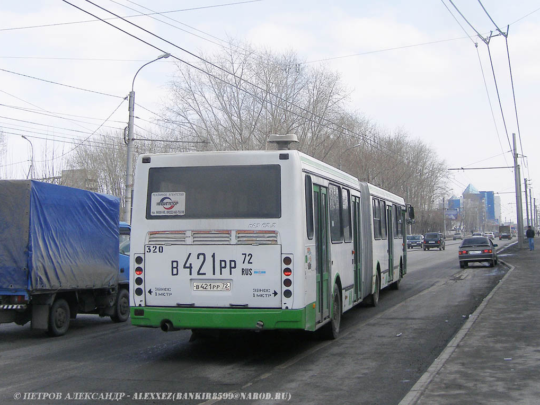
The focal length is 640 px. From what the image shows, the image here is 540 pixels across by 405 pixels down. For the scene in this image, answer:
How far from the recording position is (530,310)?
12.9 meters

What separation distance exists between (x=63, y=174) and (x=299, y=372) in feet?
151

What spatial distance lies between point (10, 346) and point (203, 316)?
4112 millimetres

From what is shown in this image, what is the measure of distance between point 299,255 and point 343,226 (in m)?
3.35

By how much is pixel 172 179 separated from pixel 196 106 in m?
38.0

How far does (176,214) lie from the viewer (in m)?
8.88

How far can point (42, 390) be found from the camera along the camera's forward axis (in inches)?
279

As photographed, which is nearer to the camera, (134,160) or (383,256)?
(383,256)

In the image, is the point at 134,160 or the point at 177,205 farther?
the point at 134,160

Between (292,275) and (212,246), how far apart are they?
1176 millimetres

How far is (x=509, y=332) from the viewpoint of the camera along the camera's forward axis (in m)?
10.3

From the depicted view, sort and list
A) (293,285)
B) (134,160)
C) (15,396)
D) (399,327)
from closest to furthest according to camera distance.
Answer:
(15,396)
(293,285)
(399,327)
(134,160)

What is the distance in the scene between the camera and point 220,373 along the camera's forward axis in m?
7.98

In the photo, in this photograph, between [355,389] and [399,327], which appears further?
[399,327]

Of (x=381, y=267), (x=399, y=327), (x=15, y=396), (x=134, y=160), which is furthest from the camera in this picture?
(x=134, y=160)

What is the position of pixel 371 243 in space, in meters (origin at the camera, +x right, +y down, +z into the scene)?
(2.36, 0.94, 14.77)

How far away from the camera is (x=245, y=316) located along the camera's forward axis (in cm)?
840

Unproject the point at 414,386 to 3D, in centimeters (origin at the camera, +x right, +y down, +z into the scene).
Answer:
(153, 194, 671)

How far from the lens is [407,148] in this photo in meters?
78.6

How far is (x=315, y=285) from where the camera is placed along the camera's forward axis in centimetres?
917

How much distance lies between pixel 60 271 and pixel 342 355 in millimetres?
5408

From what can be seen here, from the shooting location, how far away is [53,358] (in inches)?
365

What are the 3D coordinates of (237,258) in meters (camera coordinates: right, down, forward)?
(-0.43, 0.76, 8.53)
